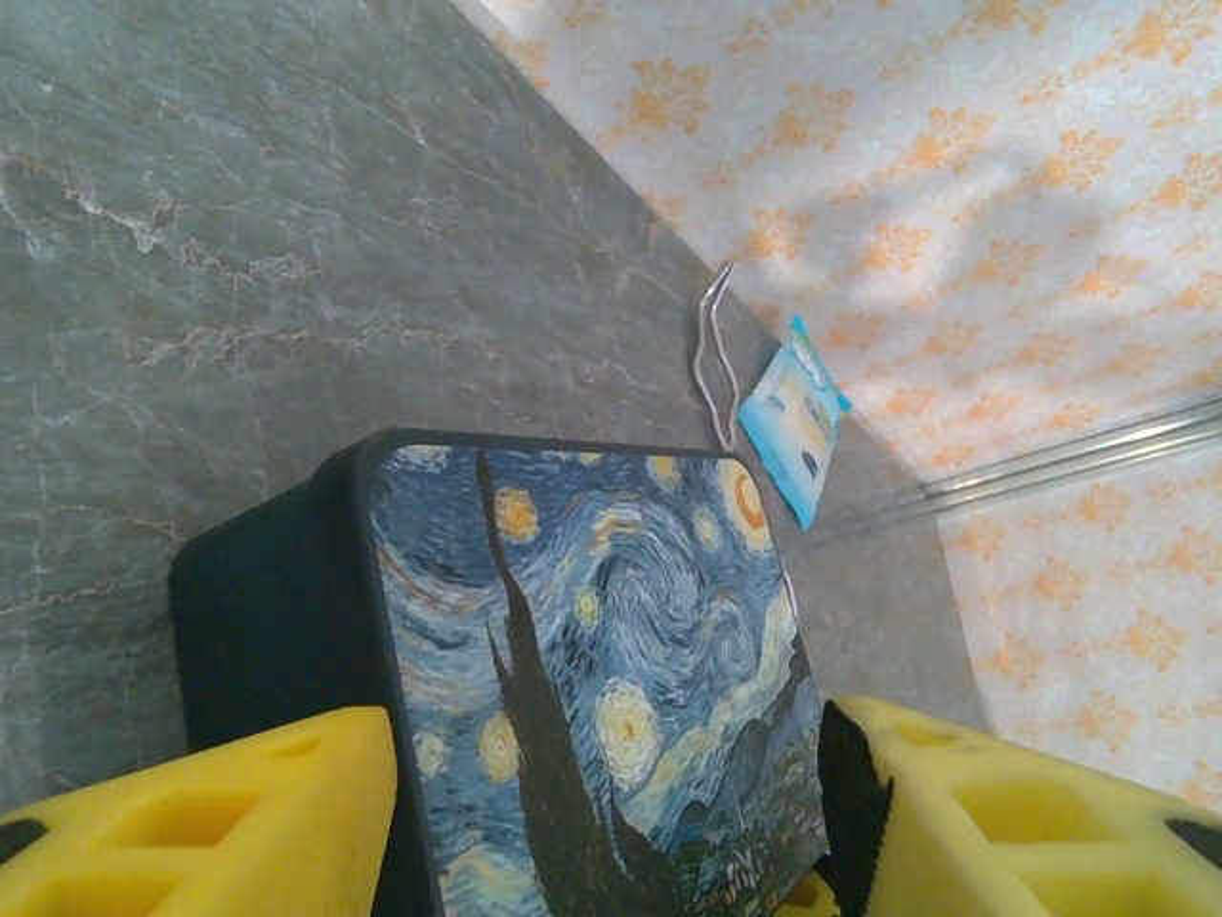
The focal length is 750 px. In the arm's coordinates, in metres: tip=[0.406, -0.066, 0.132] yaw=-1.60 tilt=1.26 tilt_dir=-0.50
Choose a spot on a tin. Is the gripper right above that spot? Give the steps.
Tin: pixel (592, 650)
Spot straight below the gripper: (149, 815)
Offset right in the image ≈ 0.050 m
Offset up in the image ≈ 0.033 m
Image right, in the arm's axes = (cos(yaw), sin(yaw)) = (cos(-1.60), sin(-1.60)) = (-0.029, -1.000)
Image up, in the arm's axes = (-sin(yaw), cos(yaw)) = (1.000, -0.029)
Move = offset right · image right + offset up · image up = 0.050 · (-0.029, -1.000) + 0.033 · (1.000, -0.029) = (0.032, -0.051) m
Goal = tip + move = (0.406, -0.066) + (0.032, -0.051) = (0.438, -0.117) m
Length of the move = √(0.032² + (-0.051)²) = 0.060 m
Lined up (within 0.02 m)? 0.060 ≥ 0.02, so no
